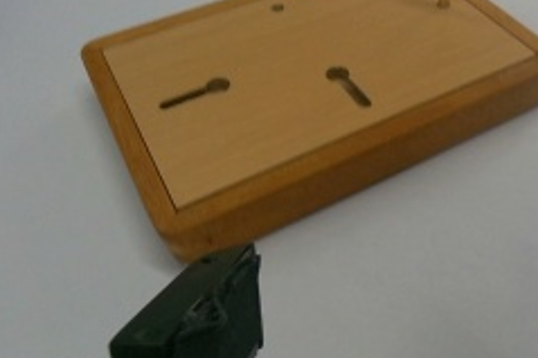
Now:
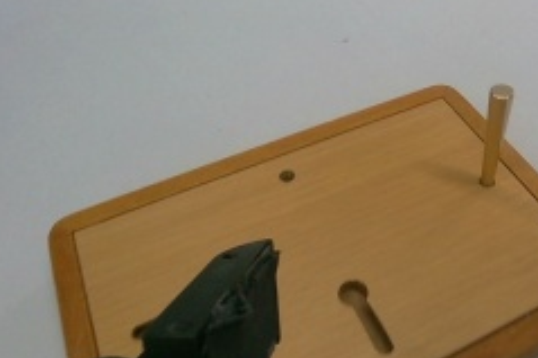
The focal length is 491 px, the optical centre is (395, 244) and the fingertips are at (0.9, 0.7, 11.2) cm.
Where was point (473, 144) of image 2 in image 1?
out of view
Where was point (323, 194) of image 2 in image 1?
[308, 18]
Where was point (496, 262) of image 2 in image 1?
[451, 52]
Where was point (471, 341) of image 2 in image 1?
[433, 97]
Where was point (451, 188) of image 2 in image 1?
[413, 9]
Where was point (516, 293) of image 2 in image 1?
[468, 69]
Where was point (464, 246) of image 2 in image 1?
[426, 43]
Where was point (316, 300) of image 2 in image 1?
[306, 80]
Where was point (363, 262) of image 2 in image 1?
[344, 57]
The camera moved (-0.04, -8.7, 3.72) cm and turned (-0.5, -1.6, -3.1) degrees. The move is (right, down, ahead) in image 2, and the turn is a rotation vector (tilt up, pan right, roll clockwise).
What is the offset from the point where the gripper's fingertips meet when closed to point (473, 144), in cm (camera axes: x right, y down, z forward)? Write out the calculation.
Same point in image 1: out of view, so can't triangulate
Depth by eye ≈ 19.7 cm
Right of the camera = (x - centre x) · depth / focal length = (473 - 395) · 19.7 / 491 = 3.1 cm
Down from the camera = (y - centre y) · depth / focal length = (144 - 244) · 19.7 / 491 = -4.0 cm
From the fingertips = (right, down, depth) - fingertips = (3.1, -4.0, 19.7) - (0.9, 0.7, 11.2) = (2.2, -4.7, 8.5) cm
If I closed now, would that point be between the fingertips? no
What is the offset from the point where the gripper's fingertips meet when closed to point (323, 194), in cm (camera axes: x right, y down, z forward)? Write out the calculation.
Same point in image 1: (308, 18)
Lens distortion: small
Corrected for the turn = (308, 18) rotated by (0.5, 1.6, 3.1) degrees = (334, 10)
Parallax in y = 10 - 194 = -184 px
Pixels from centre = 10 - 244 = -234 px
Depth = (focal length · move down - pixels from centre · move ahead) / parallax = (491 · (-8.7) - (-234) · 3.72) / (-184) = (-4271.7 - (-870.48)) / (-184) = -3401.22 / (-184) = 18.5 cm
Right of the camera = (x - centre x) · depth / focal length = (323 - 395) · 18.5 / 491 = -2.7 cm
Down from the camera = (y - centre y) · depth / focal length = (194 - 244) · 18.5 / 491 = -1.9 cm
From the fingertips = (right, down, depth) - fingertips = (-2.7, -1.9, 18.5) - (0.9, 0.7, 11.2) = (-3.6, -2.6, 7.3) cm
If I closed now, would that point be between the fingertips? no
